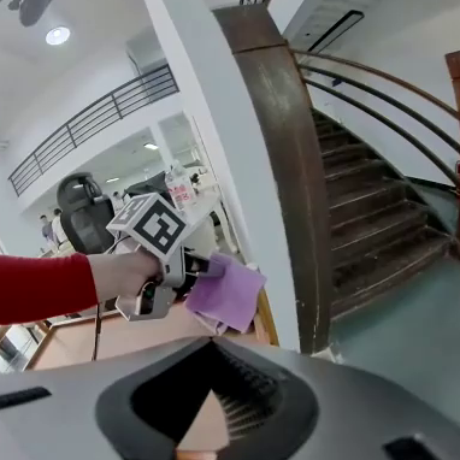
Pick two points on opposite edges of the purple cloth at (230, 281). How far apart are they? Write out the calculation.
Actual size ≈ 11.3 cm
Opposite edges: (215, 318), (239, 261)
Size in pixels = √((239 − 215)² + (318 − 261)²) = 62 px
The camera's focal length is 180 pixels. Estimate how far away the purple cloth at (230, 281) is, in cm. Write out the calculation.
Distance from the camera = focal length × actual size / size in pixels = 180 × 11.3 / 62 = 32.8 cm
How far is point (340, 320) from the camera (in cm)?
82.1
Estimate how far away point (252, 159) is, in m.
0.40
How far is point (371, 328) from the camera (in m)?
0.69
